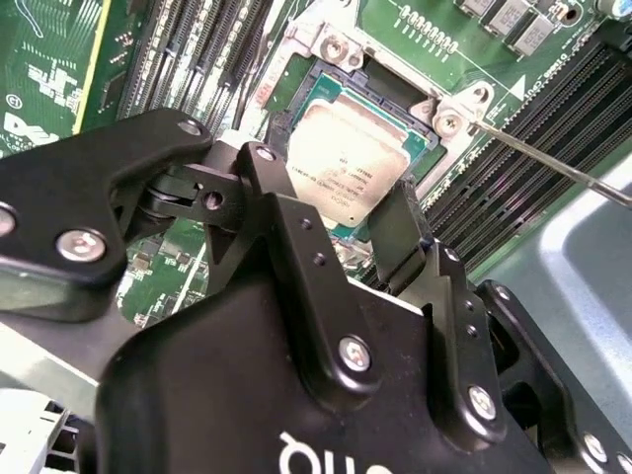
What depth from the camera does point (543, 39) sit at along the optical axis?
115 mm

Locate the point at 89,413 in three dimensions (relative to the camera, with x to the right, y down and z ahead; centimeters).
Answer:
(-3.5, 2.8, 6.1)

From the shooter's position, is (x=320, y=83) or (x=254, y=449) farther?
(x=320, y=83)

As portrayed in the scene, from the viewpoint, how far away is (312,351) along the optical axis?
66mm

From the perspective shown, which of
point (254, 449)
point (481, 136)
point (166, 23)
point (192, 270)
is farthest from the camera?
point (192, 270)

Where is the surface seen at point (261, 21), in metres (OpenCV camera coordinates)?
(-0.016, -0.066, 0.119)

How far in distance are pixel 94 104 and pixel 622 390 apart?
0.18 metres

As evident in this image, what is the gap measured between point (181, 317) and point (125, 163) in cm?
3.8

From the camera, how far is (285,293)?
0.254 feet

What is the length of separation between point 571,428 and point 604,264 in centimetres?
7.9

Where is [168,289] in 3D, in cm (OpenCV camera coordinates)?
(-7.3, 2.7, 19.5)

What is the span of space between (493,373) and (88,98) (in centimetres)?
12.1

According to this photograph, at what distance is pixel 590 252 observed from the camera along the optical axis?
14.7cm

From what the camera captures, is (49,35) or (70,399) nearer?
(70,399)

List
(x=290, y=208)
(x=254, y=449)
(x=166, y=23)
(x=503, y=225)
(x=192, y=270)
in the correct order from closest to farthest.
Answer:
(x=254, y=449), (x=290, y=208), (x=166, y=23), (x=503, y=225), (x=192, y=270)

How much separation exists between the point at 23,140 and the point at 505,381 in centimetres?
18.5

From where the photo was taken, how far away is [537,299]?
0.15 m

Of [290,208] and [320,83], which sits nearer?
[290,208]

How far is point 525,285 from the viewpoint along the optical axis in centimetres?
16.2

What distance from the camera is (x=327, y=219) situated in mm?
159

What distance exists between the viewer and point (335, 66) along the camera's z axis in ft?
0.41

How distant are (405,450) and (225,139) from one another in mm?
96

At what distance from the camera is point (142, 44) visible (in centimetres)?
12.2
